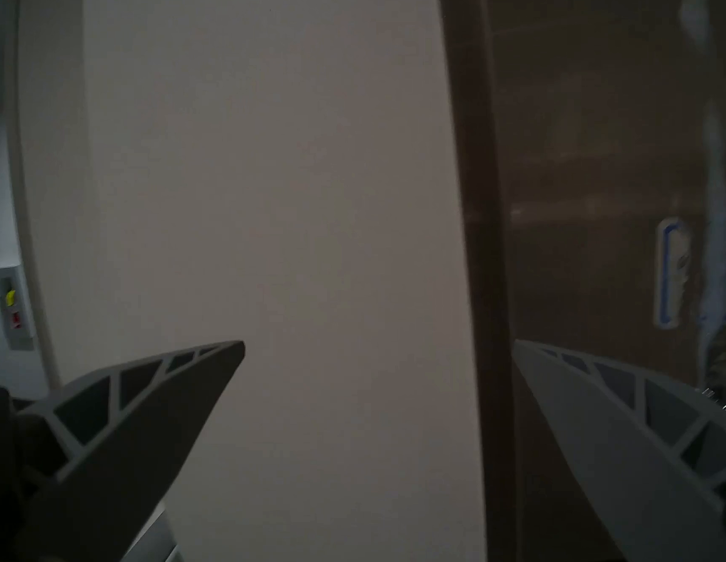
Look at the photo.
What's the camera's distance to the surface at (678, 190)? I need it in cm.
Answer:
18.5 cm
Nearer to camera: the surface at (405, 93), or the surface at (257, 356)?
Answer:
the surface at (405, 93)
how far away is the surface at (712, 243) from the camera in this shot
I need it in cm.
Answer:
18.8 cm
How much distance separates the camera from the surface at (31, 374)? I need it in cm.
Answer:
277.9 cm
Tell me the distance between the surface at (31, 374) and the surface at (405, 93). I need it in cm.
Answer:
362.8 cm
How far are the surface at (242, 478) and the surface at (678, 190) from each other? I need it in cm.
Answer:
36.6 cm
Has the surface at (470, 326) got more than 44 cm of space between it and the camera? Return a boolean.
Answer:
false
How far does the camera sit from the surface at (242, 478)? I need it in cm.
Answer:
34.1 cm
